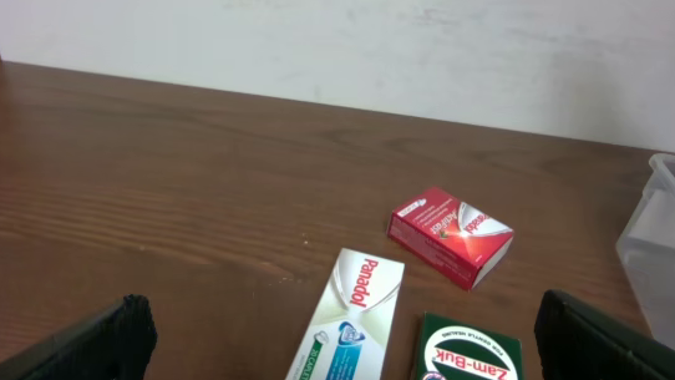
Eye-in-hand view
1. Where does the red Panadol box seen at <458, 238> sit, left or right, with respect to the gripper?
Relative to my fingers, the red Panadol box seen at <458, 238> is on my right.
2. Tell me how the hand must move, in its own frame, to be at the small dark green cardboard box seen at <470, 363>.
The fingertips will meet the small dark green cardboard box seen at <470, 363> after a gripper-frame move of 8.3 cm right, 14.1 cm down and 9.8 cm forward.
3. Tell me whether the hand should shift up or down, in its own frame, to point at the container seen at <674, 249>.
In the gripper frame, pointing straight at the container seen at <674, 249> requires the gripper to move down.
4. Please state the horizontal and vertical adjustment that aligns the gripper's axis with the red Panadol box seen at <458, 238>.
To center the red Panadol box seen at <458, 238> on the tool axis, the gripper moves 10.3 cm right and 12.7 cm down.
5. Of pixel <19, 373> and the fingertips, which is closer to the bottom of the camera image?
Pixel <19, 373> is nearer the bottom of the camera image than the fingertips.
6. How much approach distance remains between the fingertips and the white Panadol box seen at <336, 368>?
For the fingertips to be even with the white Panadol box seen at <336, 368>, the arm must advance 8.7 cm.
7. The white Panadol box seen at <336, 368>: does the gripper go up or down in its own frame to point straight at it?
To aim directly at the white Panadol box seen at <336, 368>, the end effector must shift, in its own frame, down.
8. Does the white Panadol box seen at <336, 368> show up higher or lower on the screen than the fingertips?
The white Panadol box seen at <336, 368> is lower in the shot.
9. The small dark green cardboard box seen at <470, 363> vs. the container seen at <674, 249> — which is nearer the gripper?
Relative to the fingertips, the closer of the small dark green cardboard box seen at <470, 363> and the container seen at <674, 249> is the small dark green cardboard box.
